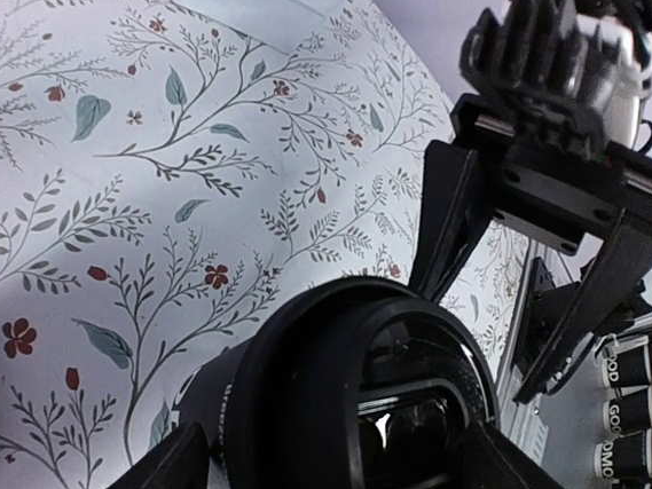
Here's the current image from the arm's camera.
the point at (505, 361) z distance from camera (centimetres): 35.9
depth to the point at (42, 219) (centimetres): 14.8
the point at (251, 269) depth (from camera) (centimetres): 21.4
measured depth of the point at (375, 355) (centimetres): 9.1
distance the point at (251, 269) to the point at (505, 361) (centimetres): 28.8
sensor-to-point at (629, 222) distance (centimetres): 10.6
